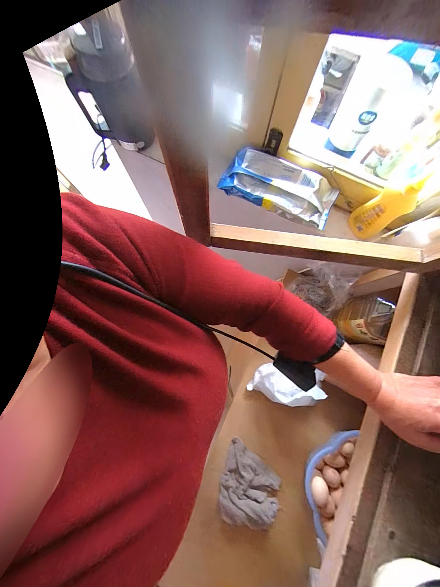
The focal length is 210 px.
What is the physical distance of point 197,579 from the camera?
0.52 metres

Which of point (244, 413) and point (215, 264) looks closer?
point (215, 264)

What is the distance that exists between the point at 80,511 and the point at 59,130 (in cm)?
73.6

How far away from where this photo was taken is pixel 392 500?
0.996ft

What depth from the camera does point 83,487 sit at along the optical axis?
0.14m

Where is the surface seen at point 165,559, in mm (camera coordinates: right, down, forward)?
(-51, 248, 193)

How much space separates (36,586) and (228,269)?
0.27 m

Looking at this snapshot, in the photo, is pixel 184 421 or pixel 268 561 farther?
pixel 268 561

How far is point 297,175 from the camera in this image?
43.6 cm

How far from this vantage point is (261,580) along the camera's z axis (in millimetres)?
522

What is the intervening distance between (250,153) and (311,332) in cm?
40.3

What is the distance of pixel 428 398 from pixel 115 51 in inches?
30.52

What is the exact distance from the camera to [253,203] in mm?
504

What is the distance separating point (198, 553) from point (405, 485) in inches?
21.53

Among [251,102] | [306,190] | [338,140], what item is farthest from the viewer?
[338,140]

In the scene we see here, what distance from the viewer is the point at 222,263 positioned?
10.40 inches

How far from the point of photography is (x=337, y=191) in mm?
468

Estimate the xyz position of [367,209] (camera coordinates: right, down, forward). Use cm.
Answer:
(31.3, -17.8, 44.1)

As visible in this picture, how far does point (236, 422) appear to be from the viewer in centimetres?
59.3

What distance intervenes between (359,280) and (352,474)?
41.3cm

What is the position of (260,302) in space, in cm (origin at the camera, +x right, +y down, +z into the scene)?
(5.6, 1.3, 28.6)

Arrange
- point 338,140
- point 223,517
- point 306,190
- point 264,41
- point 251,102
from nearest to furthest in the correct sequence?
point 264,41
point 251,102
point 306,190
point 338,140
point 223,517
